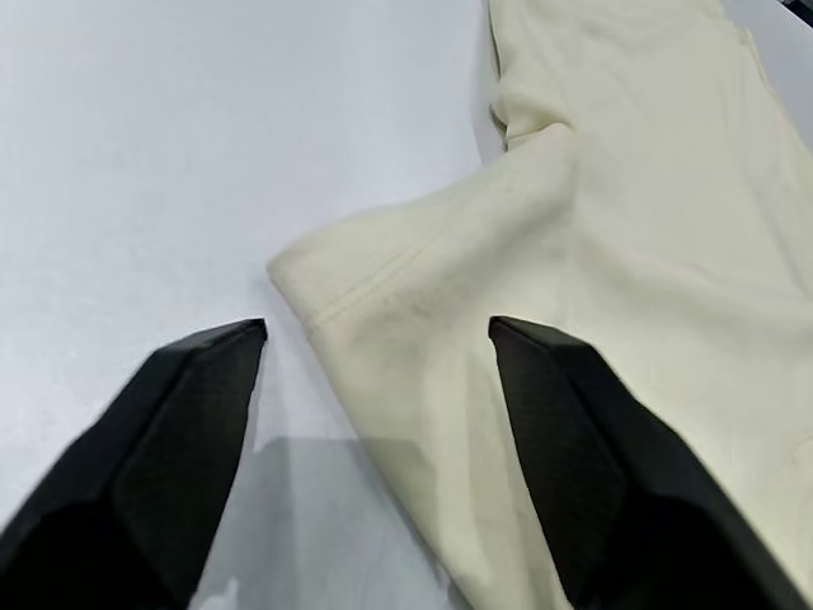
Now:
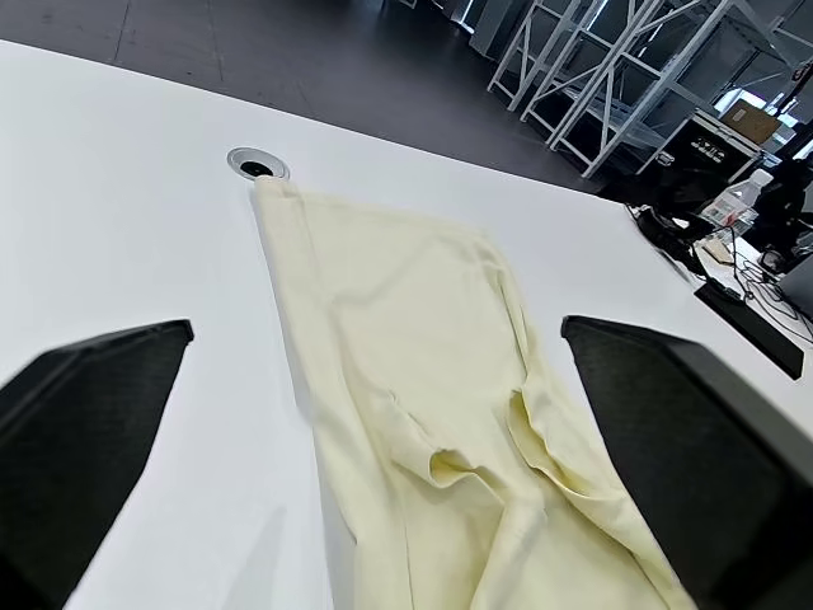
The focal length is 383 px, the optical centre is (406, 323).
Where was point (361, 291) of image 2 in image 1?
[618, 54]
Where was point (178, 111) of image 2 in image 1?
out of view
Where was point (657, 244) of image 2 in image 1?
out of view
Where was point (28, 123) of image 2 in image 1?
out of view
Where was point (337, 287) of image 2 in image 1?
[594, 41]
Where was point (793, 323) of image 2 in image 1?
out of view
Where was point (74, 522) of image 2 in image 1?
on the gripper
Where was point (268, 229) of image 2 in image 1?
out of view
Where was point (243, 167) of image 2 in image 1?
out of view
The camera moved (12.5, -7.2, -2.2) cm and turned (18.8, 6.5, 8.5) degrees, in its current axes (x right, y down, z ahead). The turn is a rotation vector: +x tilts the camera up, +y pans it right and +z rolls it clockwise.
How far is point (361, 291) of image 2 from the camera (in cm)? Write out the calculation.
Same point in image 1: (618, 54)
Lens distortion: small
Without the rotation = (618, 54) rotated by (-18.8, -6.5, -8.5) degrees = (512, 199)
Shift in x = 512 − 361 = 151 px
Pixels from centre = 512 − 406 = 106 px
Depth = (focal length × move right − pixels from centre × move ahead) / shift = (383 × 12.5 − 106 × (-2.2)) / 151 = (4787.5 − (-233.2)) / 151 = 5020.7 / 151 = 33.2 cm
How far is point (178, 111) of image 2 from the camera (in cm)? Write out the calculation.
Same point in image 1: out of view, so can't triangulate
Depth by eye ≈ 37.4 cm
